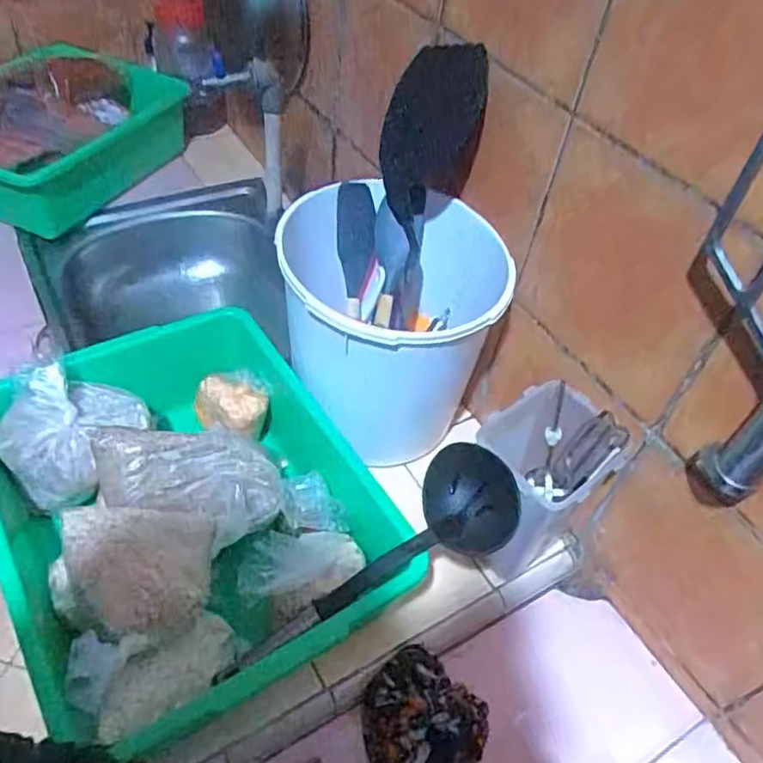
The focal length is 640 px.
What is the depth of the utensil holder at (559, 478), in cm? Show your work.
Opposite edges: (616, 422), (486, 567)
True size ≈ 20.0 cm
Size in the image = √((616 − 486)² + (567 − 422)²) = 195 px
Depth = focal length × true size ÷ size in the image = 640 × 20.0 ÷ 195 = 65.6 cm
